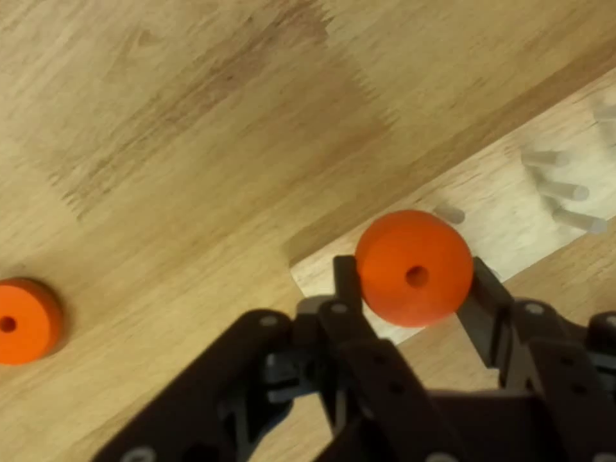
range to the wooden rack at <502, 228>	19.2 centimeters
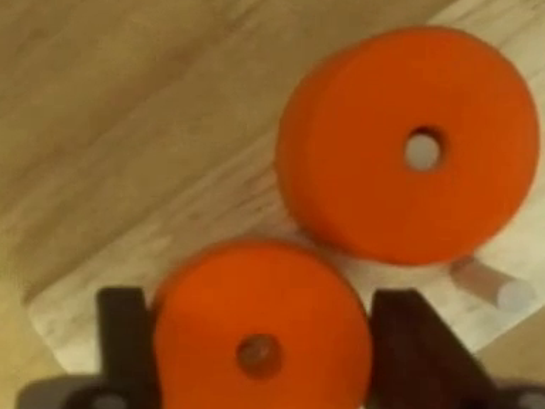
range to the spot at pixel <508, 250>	20.2 centimeters
